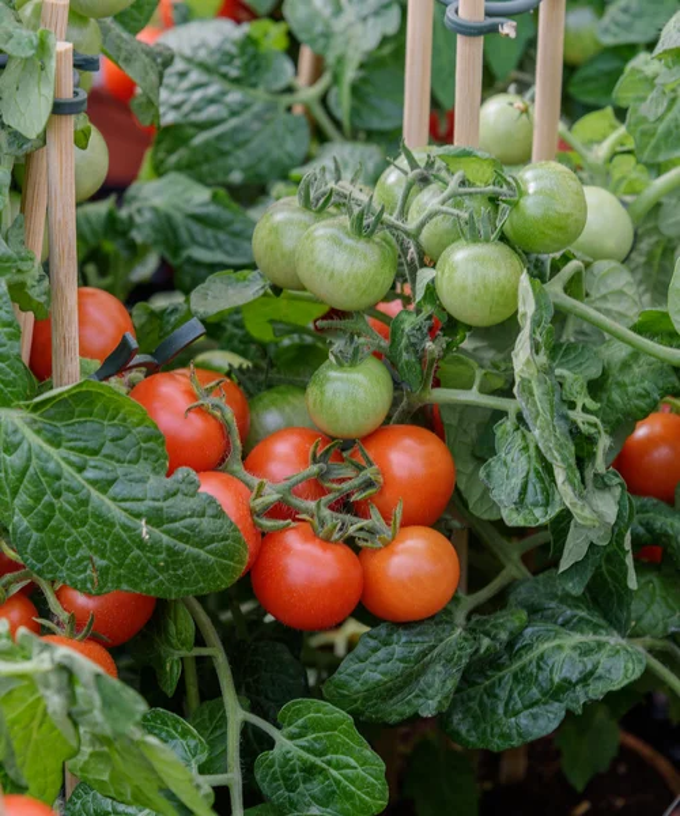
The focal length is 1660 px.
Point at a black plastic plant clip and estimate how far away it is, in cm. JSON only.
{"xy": [148, 361], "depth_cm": 66.3}
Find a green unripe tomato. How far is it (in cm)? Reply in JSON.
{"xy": [346, 265], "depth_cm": 62.1}
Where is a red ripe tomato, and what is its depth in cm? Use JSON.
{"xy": [192, 426], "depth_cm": 63.6}
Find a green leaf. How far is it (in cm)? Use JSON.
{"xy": [546, 397], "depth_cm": 61.0}
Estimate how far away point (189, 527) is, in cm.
59.3
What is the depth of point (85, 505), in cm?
58.8
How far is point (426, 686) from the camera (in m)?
0.656
